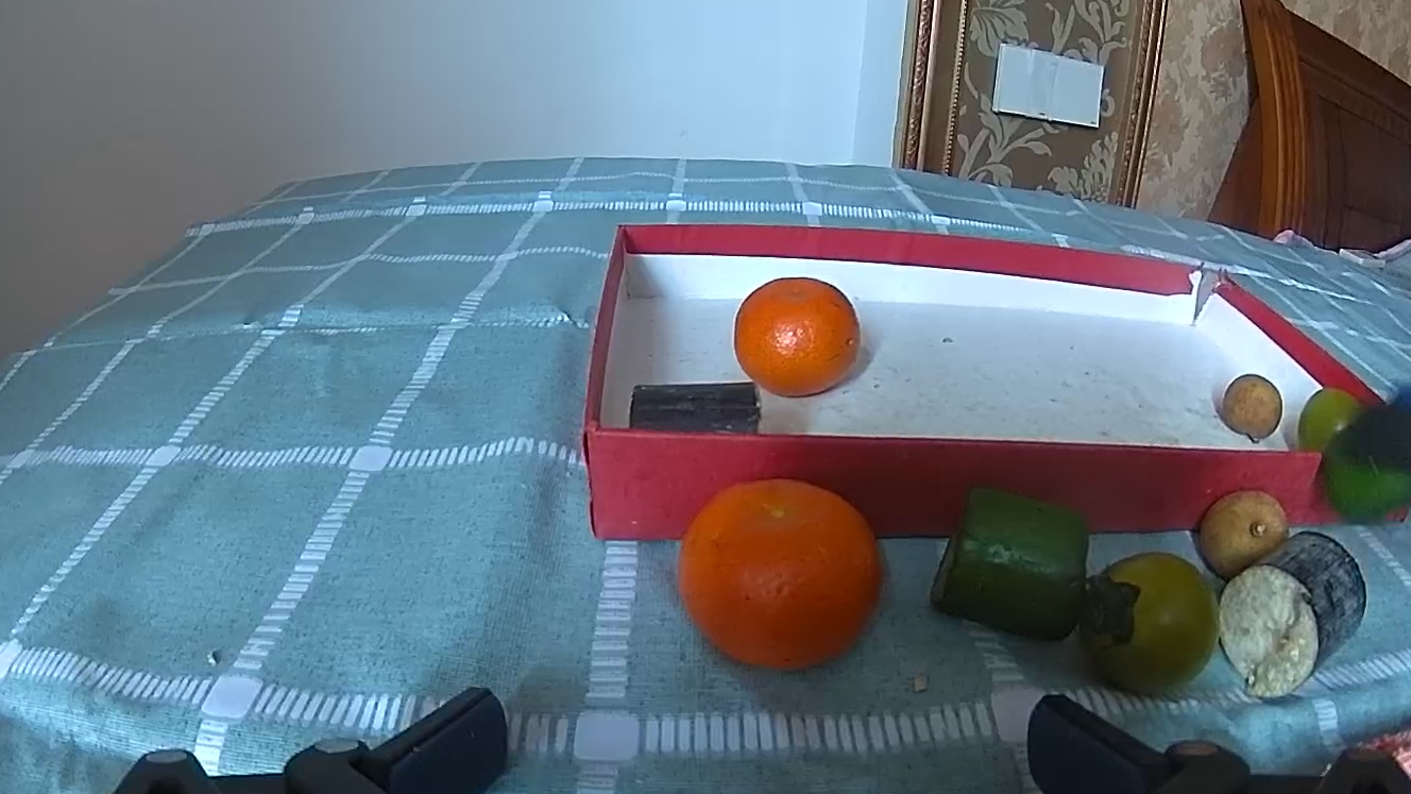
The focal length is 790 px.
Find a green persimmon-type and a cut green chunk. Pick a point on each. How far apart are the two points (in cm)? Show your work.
Green persimmon-type: at (1153, 622), depth ≈ 15.7 cm
Cut green chunk: at (1012, 561), depth ≈ 17.4 cm
Difference in the image plane ≈ 3.1 cm
Depth difference = 17.4 − 15.7 = 1.7 cm
Straight-line distance = √(difference in the image plane² + depth difference²) = √(3.1² + 1.7²) = 3.5 cm
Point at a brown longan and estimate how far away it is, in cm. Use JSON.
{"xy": [1251, 403], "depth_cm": 27.6}
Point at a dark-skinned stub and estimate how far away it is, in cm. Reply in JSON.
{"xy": [1293, 613], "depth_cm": 15.9}
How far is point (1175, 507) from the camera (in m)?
0.22
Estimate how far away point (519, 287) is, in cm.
35.5
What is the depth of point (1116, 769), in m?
0.10
